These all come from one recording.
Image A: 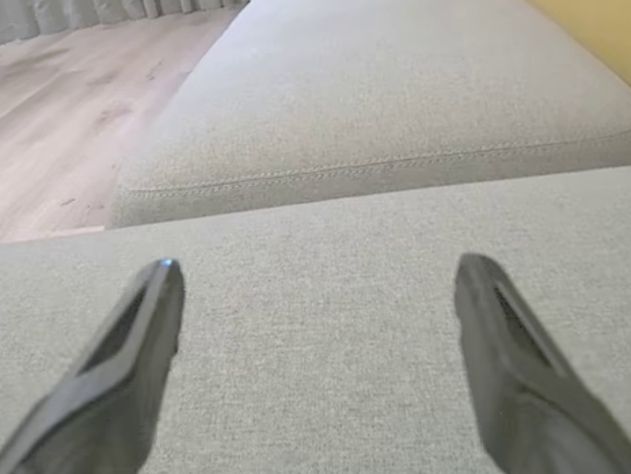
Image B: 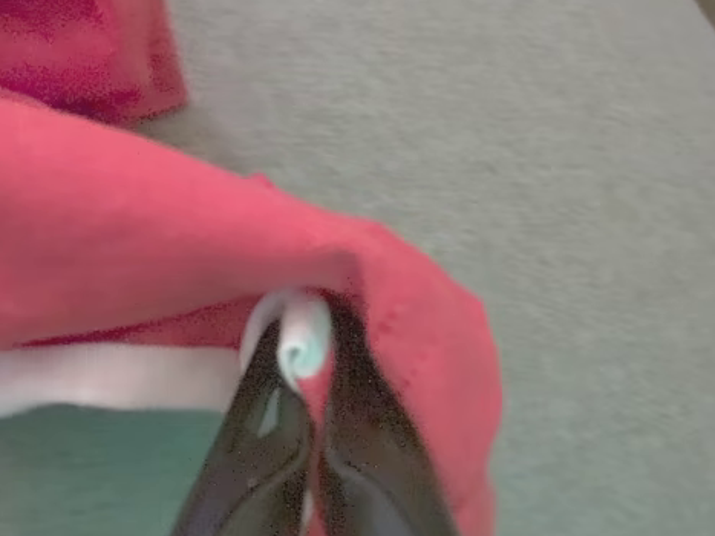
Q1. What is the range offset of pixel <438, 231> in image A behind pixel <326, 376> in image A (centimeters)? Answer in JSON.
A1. {"answer_cm": 10.4}

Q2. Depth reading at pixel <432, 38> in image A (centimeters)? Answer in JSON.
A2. {"answer_cm": 82.5}

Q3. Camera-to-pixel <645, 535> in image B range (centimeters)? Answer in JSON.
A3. {"answer_cm": 17.1}

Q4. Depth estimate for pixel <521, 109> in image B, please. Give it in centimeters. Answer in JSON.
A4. {"answer_cm": 22.3}

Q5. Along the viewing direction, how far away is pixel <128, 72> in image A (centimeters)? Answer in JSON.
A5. {"answer_cm": 254.7}

